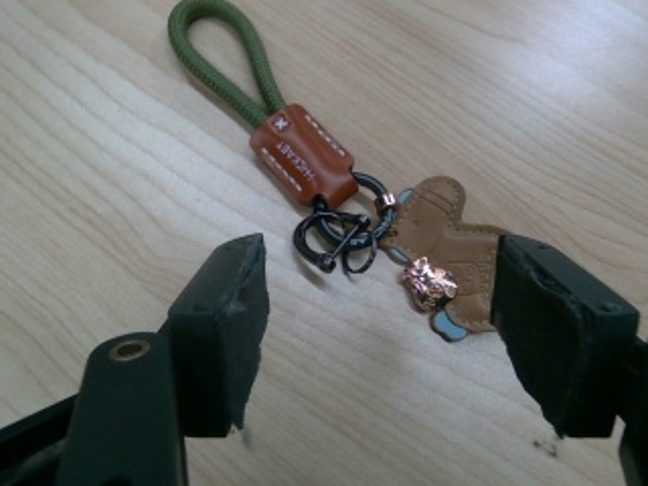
Relative to the camera, point <185, 223> sits at a depth of 6.0 inches.
The distance of point <642, 183> from the brown bear charm at pixel <448, 248> is about 3.9 inches.
From where the picture was taken, the keychain at pixel <308, 152> is about 6.0 inches away.
Along the camera's viewing axis, the brown bear charm at pixel <448, 248> is 5.9 inches out.
A string stretched from point <167, 140> to the keychain at pixel <308, 152> would measure 2.1 inches.
Point <167, 140> and point <318, 395> differ in depth, and the closer of them is point <318, 395>.
